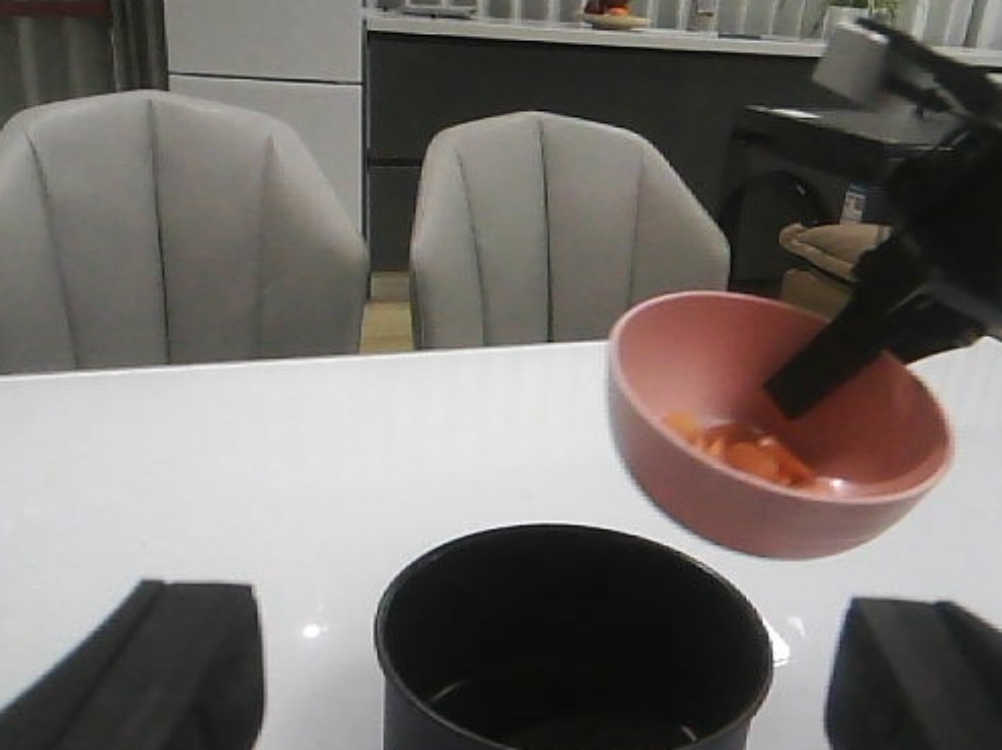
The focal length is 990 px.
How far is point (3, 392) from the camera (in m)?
0.806
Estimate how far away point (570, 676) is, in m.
0.519
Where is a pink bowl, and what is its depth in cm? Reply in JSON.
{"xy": [698, 355], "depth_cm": 42.5}
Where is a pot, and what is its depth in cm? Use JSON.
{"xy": [577, 669], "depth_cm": 52.0}
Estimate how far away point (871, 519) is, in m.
0.336
